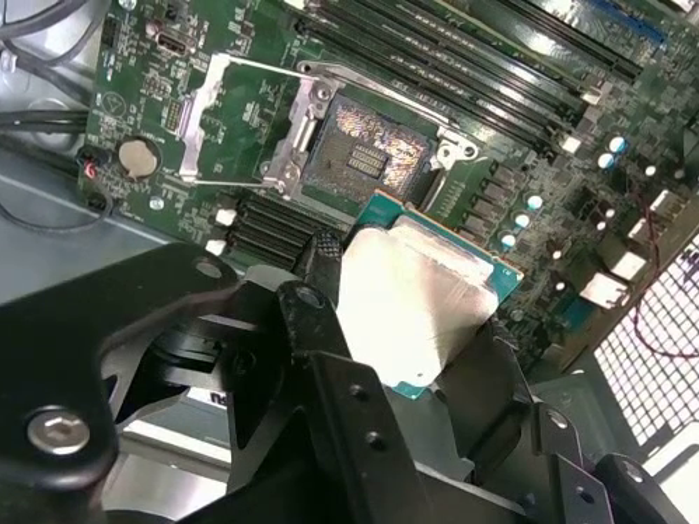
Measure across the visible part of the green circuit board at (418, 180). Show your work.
True size ≈ 31.8 cm
Endpoints: (98, 180), (678, 180)
Size in pixels = 678 − 98 = 580 px
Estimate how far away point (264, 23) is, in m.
0.263
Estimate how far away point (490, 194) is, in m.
0.303
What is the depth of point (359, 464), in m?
0.072
